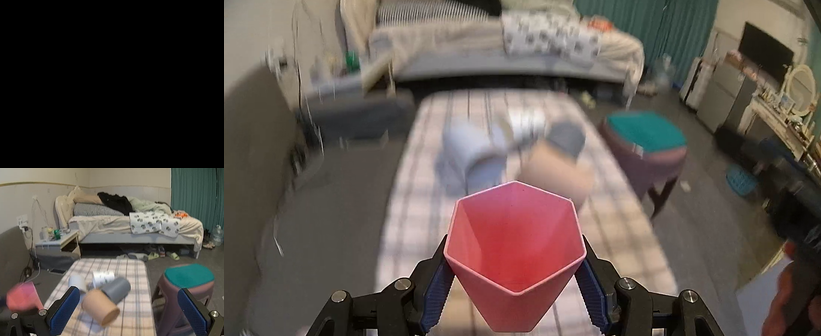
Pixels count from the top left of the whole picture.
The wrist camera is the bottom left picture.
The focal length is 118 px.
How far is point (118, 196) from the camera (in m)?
1.736
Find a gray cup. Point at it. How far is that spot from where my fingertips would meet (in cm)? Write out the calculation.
Where the fingertips would meet: pixel (130, 286), depth: about 12.9 cm
Gray cup: pixel (117, 289), depth: about 36.8 cm
Ahead = object depth - fingertip depth = 36.8 - 12.9 = 23.9 cm
Right of the fingertips: about -3.9 cm
Down from the fingertips: about 8.0 cm
Total distance = sqrt(ahead^2 + right^2 + down^2) = sqrt(23.9^2 + (-3.9)^2 + 8.0^2) = 25.5 cm
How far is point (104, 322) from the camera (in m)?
0.282
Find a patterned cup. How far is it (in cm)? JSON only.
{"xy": [104, 276], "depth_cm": 43.3}
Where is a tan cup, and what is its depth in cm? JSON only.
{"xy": [101, 308], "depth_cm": 27.8}
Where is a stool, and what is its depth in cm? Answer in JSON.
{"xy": [171, 300], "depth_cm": 53.0}
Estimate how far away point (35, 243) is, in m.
1.030
